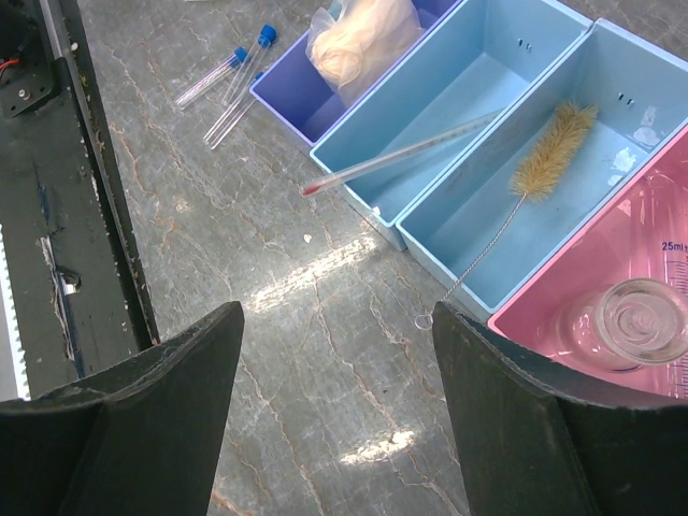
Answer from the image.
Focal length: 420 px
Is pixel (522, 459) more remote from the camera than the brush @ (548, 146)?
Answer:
No
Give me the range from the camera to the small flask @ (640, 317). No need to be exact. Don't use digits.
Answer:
Seven inches
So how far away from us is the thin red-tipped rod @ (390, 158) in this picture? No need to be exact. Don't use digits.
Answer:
Eleven inches
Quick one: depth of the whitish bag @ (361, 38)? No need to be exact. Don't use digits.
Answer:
Eleven inches
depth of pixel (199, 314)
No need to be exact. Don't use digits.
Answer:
Fourteen inches
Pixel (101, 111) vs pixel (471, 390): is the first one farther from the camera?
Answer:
Yes
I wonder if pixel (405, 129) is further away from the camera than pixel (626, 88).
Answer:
Yes
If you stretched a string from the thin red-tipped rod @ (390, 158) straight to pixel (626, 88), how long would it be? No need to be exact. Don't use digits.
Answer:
Six inches
